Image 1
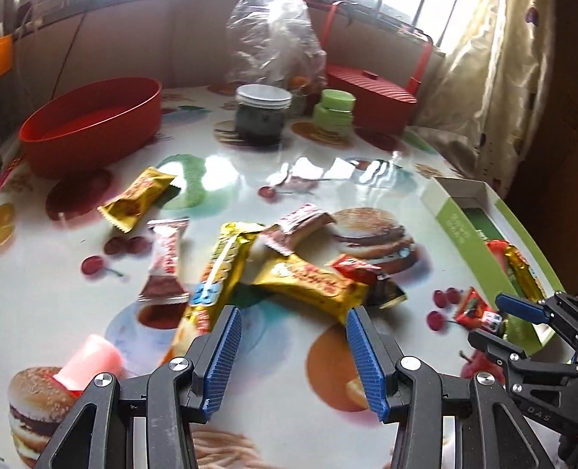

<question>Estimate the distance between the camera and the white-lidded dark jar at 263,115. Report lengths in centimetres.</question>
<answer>30.7 centimeters</answer>
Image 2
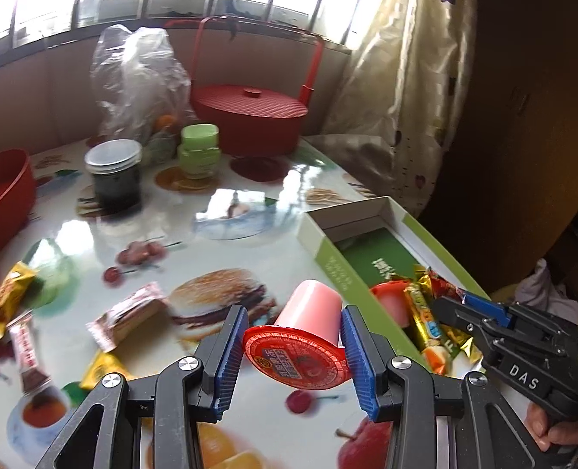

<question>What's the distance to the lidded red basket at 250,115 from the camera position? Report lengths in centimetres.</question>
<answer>37.4 centimeters</answer>
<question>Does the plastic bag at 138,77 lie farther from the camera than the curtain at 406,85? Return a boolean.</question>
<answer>false</answer>
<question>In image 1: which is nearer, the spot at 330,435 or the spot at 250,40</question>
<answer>the spot at 330,435</answer>
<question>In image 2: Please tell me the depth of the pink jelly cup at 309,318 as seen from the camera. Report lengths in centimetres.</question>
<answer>10.0 centimeters</answer>
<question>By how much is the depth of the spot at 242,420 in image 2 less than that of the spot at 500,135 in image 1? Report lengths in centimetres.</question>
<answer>39.8 centimeters</answer>
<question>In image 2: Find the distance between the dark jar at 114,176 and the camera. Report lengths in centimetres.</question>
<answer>25.0 centimeters</answer>
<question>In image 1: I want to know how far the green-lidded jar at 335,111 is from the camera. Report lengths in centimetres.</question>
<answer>35.7 centimeters</answer>
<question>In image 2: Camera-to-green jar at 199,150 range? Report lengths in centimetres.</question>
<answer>32.0 centimeters</answer>
